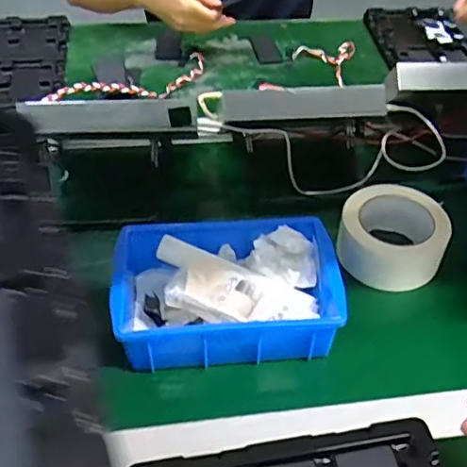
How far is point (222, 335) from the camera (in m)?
0.503
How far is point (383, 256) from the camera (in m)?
0.569
